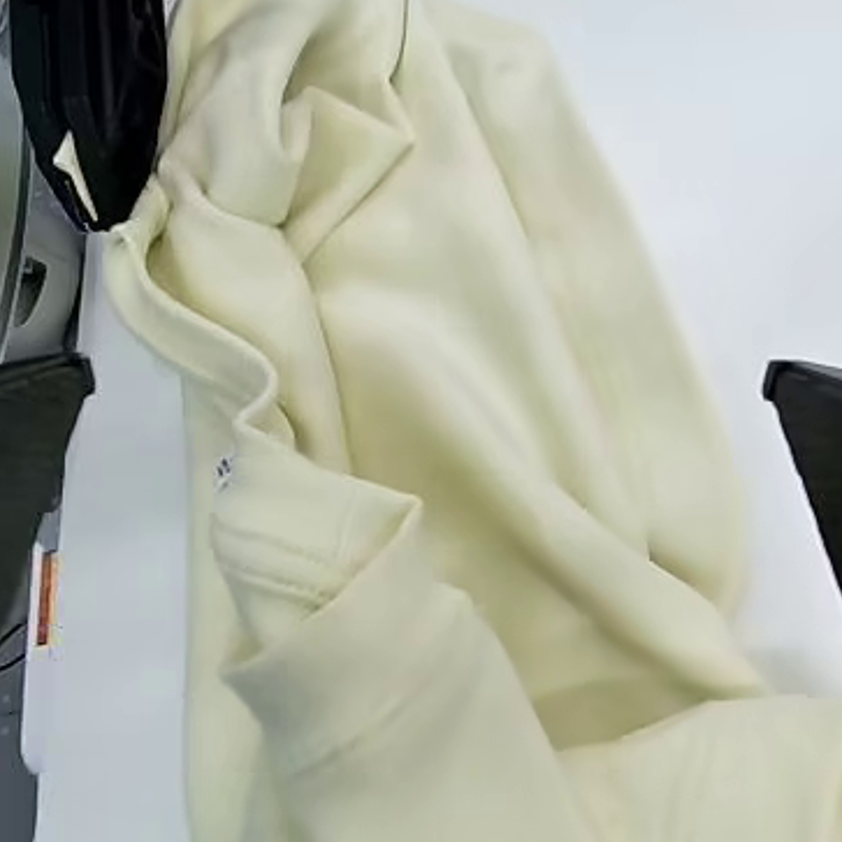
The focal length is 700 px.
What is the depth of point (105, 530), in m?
0.196
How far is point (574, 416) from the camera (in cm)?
15.2
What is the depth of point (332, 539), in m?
0.122
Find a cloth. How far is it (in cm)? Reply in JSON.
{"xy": [469, 550], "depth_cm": 14.9}
